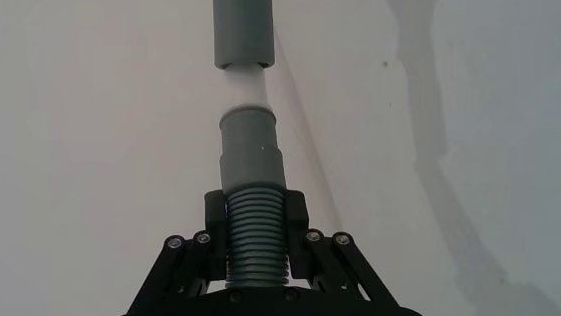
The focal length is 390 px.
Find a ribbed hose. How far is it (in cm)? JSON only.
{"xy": [254, 207], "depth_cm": 15.0}
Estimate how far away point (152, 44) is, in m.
0.494
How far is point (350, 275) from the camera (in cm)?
13.5
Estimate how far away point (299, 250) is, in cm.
14.4
